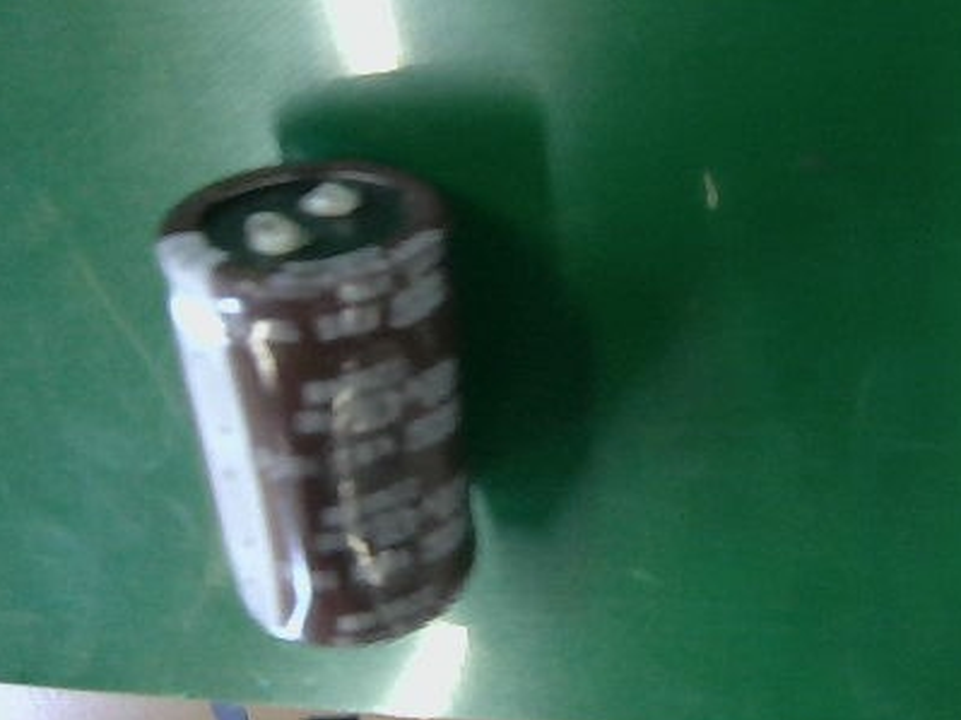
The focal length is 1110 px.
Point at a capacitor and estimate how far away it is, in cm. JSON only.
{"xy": [309, 285], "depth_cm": 10.7}
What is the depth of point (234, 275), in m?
0.107
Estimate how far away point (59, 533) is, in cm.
16.9
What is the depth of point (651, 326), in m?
0.133
